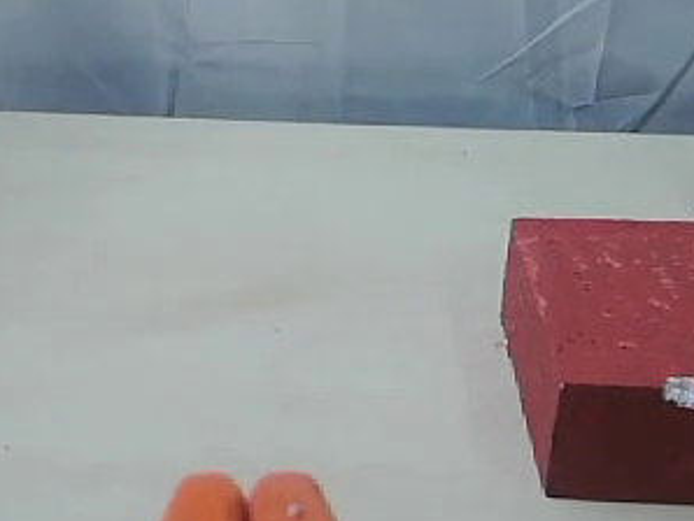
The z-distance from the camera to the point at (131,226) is 569 millimetres.
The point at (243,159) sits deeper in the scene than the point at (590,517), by 239 millimetres.
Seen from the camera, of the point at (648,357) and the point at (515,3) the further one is the point at (515,3).
